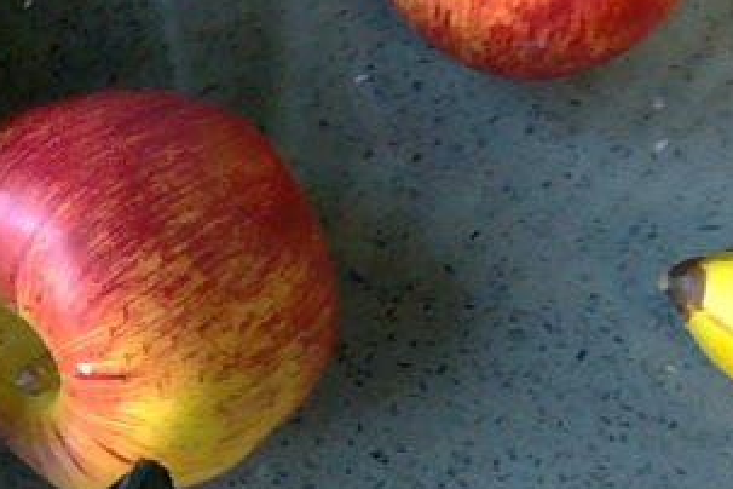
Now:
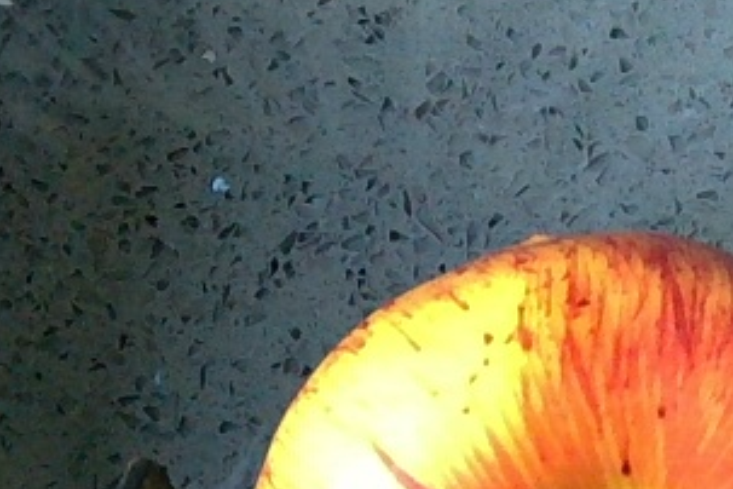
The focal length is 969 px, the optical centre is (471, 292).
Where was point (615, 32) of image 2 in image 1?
out of view
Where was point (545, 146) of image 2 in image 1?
out of view
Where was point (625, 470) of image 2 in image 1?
out of view
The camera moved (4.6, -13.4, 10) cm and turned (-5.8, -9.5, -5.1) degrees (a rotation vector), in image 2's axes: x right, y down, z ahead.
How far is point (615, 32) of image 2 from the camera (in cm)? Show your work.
Same point in image 1: out of view, so can't triangulate
Estimated depth ≈ 14.8 cm
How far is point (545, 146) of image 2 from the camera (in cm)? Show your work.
Same point in image 1: out of view, so can't triangulate
Estimated depth ≈ 14.5 cm
